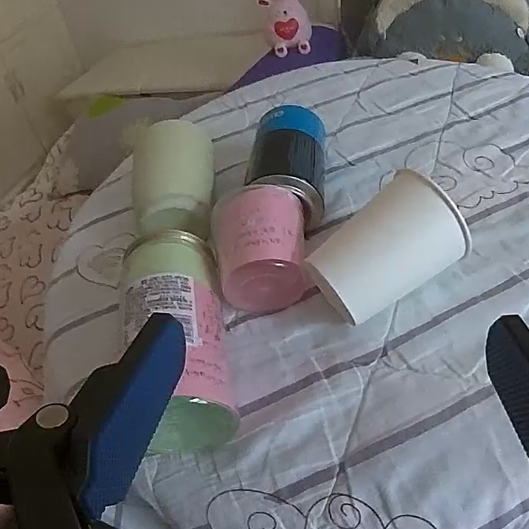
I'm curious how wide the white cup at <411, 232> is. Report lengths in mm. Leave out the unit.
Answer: 59
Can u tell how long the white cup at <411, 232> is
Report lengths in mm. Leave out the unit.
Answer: 94
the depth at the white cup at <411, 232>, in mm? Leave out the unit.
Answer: 275
